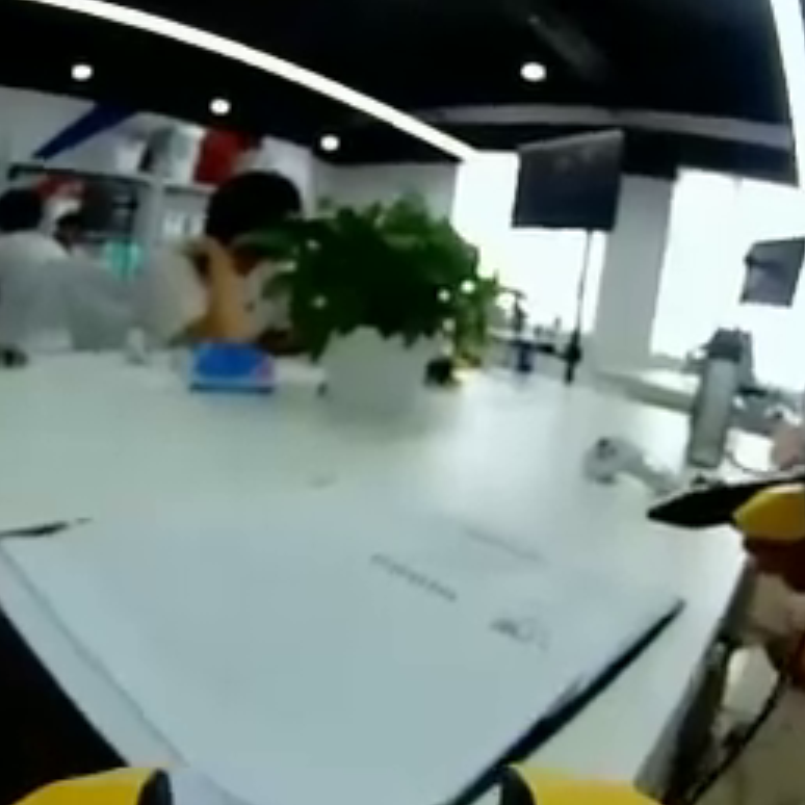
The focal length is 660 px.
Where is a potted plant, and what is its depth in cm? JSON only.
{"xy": [388, 291], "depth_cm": 81.8}
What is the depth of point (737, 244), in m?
4.323
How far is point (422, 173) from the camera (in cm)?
590.6
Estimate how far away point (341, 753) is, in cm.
24.0
